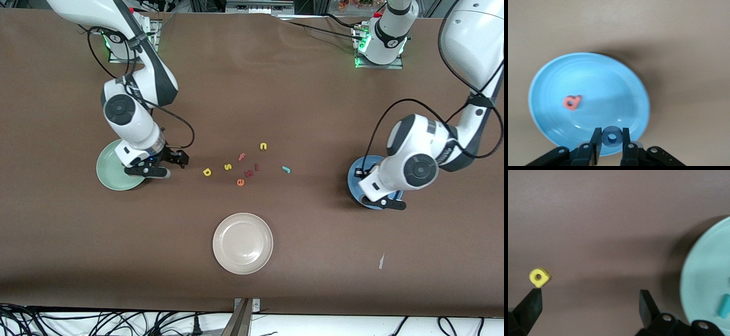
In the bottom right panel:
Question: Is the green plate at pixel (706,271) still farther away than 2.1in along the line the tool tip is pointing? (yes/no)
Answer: Yes

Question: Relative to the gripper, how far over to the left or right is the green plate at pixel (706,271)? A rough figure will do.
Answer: Best guess: 6in to the right.

